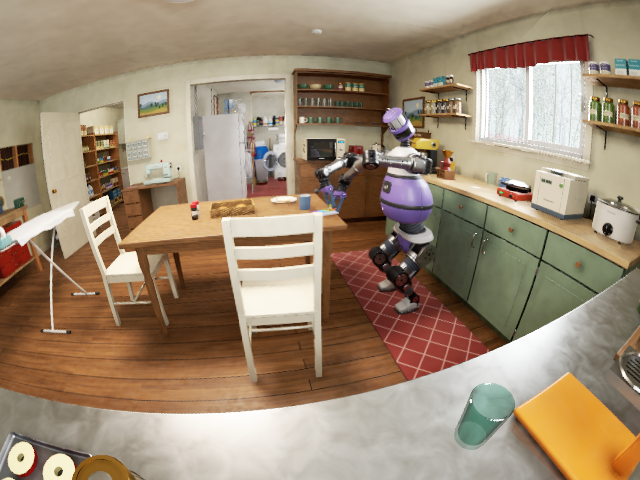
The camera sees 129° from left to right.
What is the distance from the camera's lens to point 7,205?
7.099 ft

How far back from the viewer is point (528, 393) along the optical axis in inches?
13.30

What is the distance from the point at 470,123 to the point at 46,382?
163.85 inches

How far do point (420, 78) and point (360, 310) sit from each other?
2.96m

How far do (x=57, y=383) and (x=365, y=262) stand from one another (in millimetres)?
2881

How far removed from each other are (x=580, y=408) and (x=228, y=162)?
5.23 m

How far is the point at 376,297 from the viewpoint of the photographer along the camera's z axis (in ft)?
7.38

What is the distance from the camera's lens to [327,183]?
5.598 feet

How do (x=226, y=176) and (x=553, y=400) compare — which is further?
(x=226, y=176)

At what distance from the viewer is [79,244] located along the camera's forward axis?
316.3 cm

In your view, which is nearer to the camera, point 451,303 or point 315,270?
point 315,270

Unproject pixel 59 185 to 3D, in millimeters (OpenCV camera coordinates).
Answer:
(-3563, -745, 2663)

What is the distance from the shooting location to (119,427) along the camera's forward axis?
0.28m

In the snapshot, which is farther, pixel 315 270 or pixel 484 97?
pixel 484 97

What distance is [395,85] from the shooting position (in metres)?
3.72

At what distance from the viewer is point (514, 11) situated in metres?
1.34

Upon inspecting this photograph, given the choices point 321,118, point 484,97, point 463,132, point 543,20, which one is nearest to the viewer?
point 543,20

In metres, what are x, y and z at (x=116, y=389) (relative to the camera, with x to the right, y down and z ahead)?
(-1.210, 0.889, 1.213)

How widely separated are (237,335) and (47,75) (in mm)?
3815

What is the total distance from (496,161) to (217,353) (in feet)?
8.94

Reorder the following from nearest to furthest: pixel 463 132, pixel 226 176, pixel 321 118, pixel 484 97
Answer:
pixel 484 97 < pixel 463 132 < pixel 321 118 < pixel 226 176

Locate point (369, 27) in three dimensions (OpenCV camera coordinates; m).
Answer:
(0.512, -2.199, 2.328)

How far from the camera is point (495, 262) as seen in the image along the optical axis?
64.32 inches
